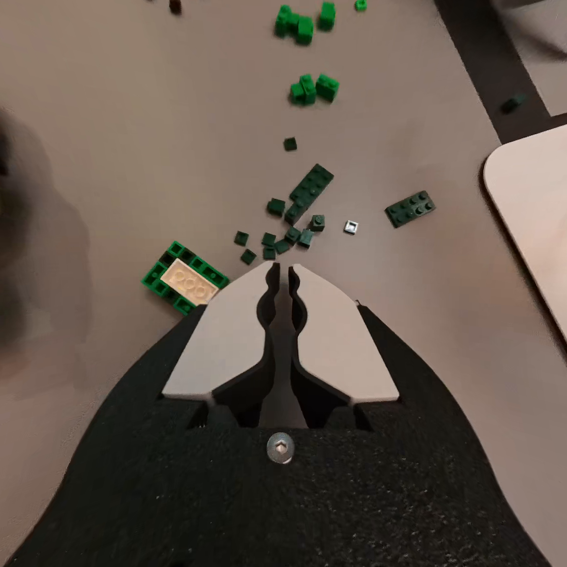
In camera coordinates, the spot at pixel (169, 148) has a depth of 173 millimetres.
The spot at pixel (185, 369) lies at a distance from the long dark green plate seen at (311, 187) of about 143 millimetres.
The range from the camera to the long dark green plate seen at (311, 187) is 167 millimetres.
A string stretched from the spot at pixel (242, 241) to the spot at pixel (238, 180) would measure 48 millimetres.
Of the spot at pixel (185, 369) and the spot at pixel (238, 180), the more remote from the camera is the spot at pixel (238, 180).
The depth of the spot at pixel (242, 241) is 160 millimetres.
Measured in 3D, the distance from the spot at pixel (482, 59) to the spot at pixel (83, 92) is 314 millimetres.
